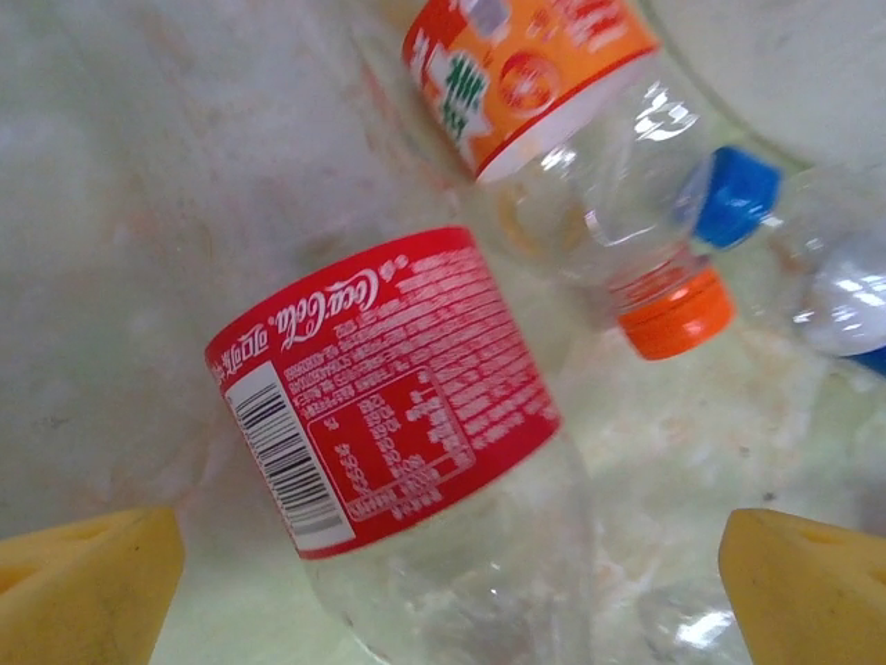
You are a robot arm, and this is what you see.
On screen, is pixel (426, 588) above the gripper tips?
No.
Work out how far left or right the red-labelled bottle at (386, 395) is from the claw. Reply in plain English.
Roughly 1.1 centimeters to the left for the red-labelled bottle at (386, 395).
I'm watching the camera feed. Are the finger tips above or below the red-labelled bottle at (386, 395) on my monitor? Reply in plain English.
The finger tips appear below the red-labelled bottle at (386, 395) in the frame.
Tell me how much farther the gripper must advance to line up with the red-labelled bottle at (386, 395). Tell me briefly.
Still 0.6 centimeters.
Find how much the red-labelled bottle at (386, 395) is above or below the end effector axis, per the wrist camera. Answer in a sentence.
Moving 1.9 centimeters up aligns it.
